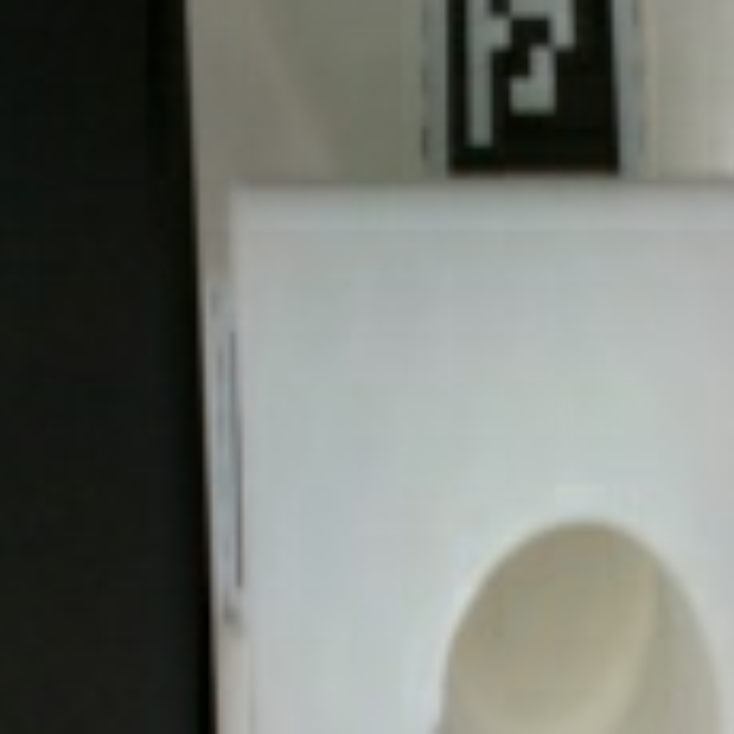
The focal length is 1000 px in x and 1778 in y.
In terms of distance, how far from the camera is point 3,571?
0.505 ft

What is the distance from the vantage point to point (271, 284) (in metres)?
0.08

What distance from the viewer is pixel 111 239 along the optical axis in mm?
147

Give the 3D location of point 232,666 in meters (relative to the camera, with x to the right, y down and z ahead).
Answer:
(-0.020, 0.025, 0.150)

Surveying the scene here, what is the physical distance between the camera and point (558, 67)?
0.12 metres

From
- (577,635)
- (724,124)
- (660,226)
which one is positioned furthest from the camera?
(724,124)

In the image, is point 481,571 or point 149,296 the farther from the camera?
point 149,296

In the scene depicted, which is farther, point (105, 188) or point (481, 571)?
point (105, 188)

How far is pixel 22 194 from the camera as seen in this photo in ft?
0.48

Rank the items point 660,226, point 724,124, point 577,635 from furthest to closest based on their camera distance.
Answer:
point 724,124 > point 577,635 > point 660,226

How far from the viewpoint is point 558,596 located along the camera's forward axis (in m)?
0.11

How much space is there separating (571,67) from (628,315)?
0.157 ft

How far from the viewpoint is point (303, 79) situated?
0.13m

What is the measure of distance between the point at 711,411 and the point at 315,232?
0.109 ft

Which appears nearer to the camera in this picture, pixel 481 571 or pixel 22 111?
pixel 481 571

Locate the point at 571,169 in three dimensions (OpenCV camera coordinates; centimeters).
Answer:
(2.5, -1.4, 12.1)

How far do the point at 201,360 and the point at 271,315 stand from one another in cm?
6.9

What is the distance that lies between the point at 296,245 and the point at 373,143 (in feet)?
0.15

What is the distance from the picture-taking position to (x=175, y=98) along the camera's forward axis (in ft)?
0.47

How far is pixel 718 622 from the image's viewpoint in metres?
0.08

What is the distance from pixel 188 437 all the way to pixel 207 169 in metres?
0.03

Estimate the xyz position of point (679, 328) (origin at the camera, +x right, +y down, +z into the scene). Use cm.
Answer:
(2.5, -0.2, 8.0)
